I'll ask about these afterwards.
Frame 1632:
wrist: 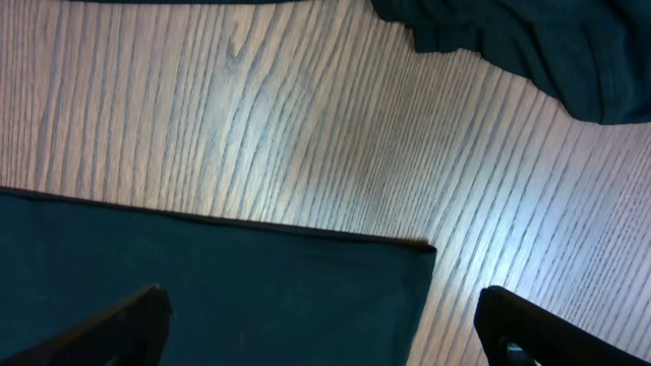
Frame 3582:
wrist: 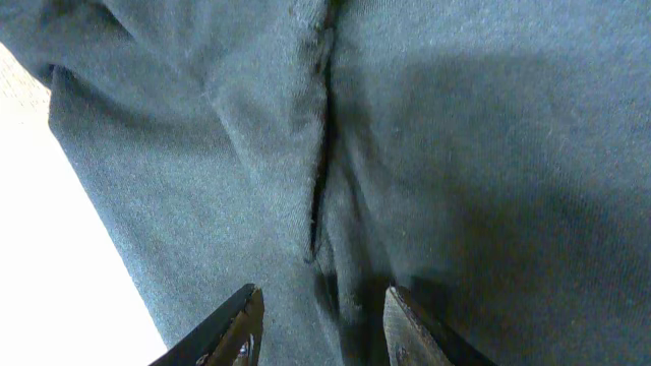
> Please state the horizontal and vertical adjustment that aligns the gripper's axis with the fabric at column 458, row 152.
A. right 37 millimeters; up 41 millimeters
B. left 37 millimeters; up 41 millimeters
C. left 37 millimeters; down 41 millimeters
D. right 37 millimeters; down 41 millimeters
A
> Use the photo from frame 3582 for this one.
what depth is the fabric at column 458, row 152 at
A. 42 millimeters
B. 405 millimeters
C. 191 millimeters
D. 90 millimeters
D
